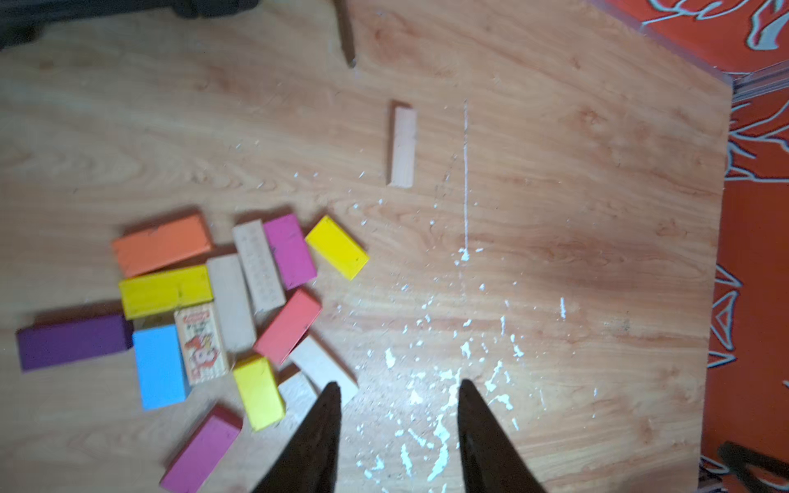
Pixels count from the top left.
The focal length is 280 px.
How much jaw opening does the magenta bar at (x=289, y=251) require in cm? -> Somewhere near 3.1 cm.
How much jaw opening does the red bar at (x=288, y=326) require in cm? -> Somewhere near 3.1 cm.
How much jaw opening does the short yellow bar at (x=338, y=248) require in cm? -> Somewhere near 3.1 cm.
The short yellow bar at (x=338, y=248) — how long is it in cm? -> 6.0 cm end to end.
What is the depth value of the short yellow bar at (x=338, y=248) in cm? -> Depth: 26.9 cm.
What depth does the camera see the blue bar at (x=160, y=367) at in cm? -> About 22.2 cm.
